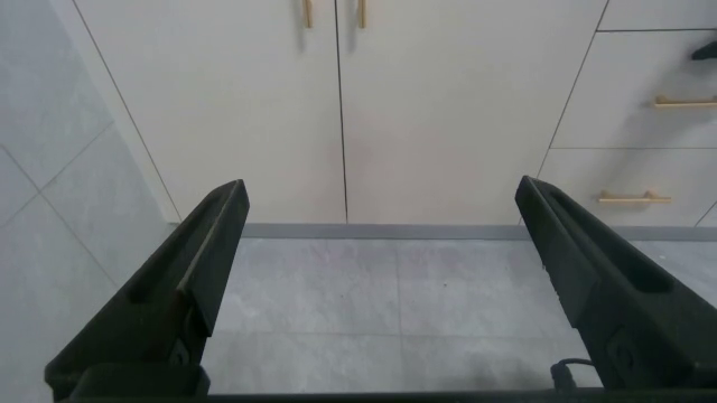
- Which is further into the scene, the spot at pixel column 522, row 236 or the spot at pixel column 142, row 243? Use a full sentence.
- Between the spot at pixel column 522, row 236 and the spot at pixel column 142, row 243, the object deeper in the scene is the spot at pixel column 522, row 236.
- Is the gap between the camera and the grey floor at column 370, row 312 smaller than 47 cm? Yes or no?
- no
- Please tell me whether the spot at pixel column 692, row 168 or the spot at pixel column 671, row 96 is farther from the camera. Use a full sentence.
- For the spot at pixel column 692, row 168 versus the spot at pixel column 671, row 96, the deeper object is the spot at pixel column 692, row 168.
- How far from the camera would you say the spot at pixel column 566, row 333 is, in cm? Use a full sentence.
- The scene depth at the spot at pixel column 566, row 333 is 82.2 cm.
- What's the camera's distance to the spot at pixel column 305, row 94, in cm? Use a full sentence.
- The distance from the camera to the spot at pixel column 305, row 94 is 68.4 cm.
- camera to the spot at pixel column 522, row 40 distance pls
(in cm) Use a full sentence.
- The distance from the camera to the spot at pixel column 522, row 40 comes out to 60.0 cm.
